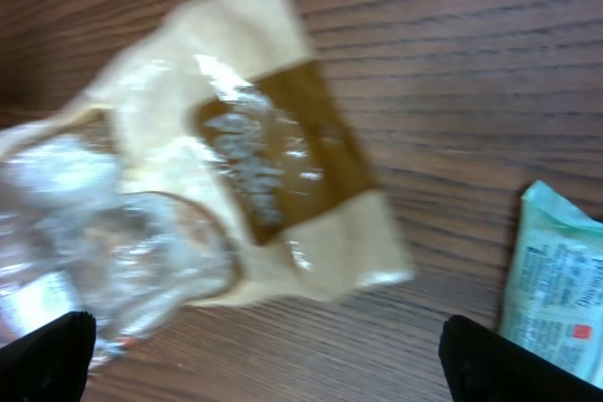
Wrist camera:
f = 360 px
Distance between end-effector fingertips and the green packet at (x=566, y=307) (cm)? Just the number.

11.2

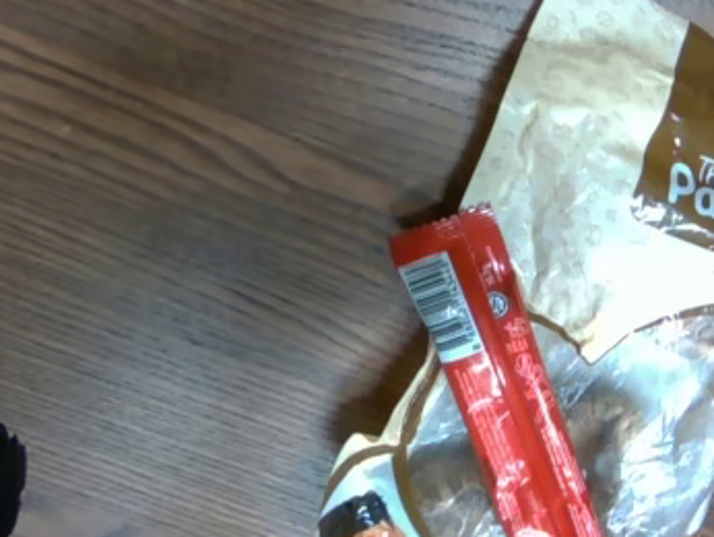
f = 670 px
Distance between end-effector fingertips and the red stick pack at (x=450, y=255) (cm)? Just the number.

11.3

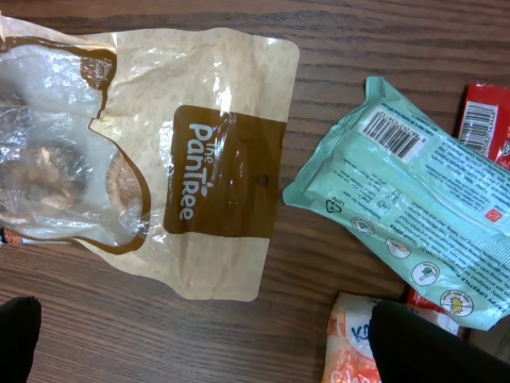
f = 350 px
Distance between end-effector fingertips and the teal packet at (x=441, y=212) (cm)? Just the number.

13.7

